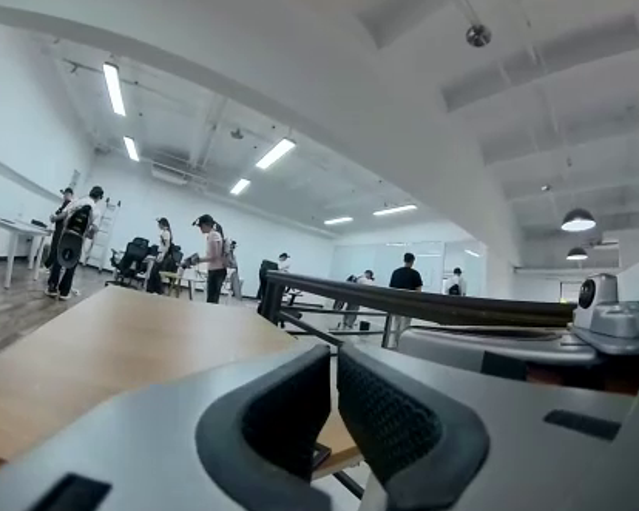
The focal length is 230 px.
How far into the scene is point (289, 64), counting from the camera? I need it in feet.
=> 5.0 ft
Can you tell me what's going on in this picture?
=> A wide-angle view past a dark two-jawed gripper shows a light wood tabletop and a bright white room where several people, many wearing caps, stand among tables and chairs under ceiling lights.
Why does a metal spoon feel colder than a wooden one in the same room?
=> Metal conducts heat away from your hand faster than wood does, so it feels colder even at the same temperature.
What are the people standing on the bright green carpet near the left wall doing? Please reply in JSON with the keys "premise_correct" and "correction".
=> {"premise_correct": false, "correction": "The floor near the left wall is not bright green carpet; it is a greyish-brown hard floor, and a couple of people are standing on it."}
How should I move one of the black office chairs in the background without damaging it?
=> Hold it firmly by the backrest and roll it slowly, steering around people and table legs.
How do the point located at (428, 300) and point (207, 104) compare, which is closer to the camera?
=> the point located at (428, 300)
